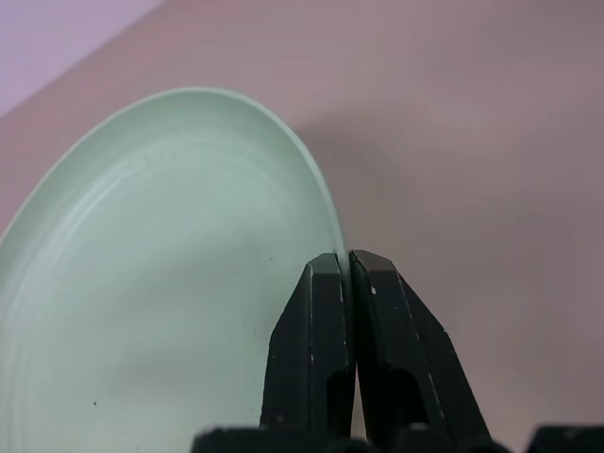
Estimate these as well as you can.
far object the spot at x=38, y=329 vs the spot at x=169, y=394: The spot at x=38, y=329.
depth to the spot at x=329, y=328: 68 mm.
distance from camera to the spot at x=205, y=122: 155 mm.
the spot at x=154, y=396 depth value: 133 mm.
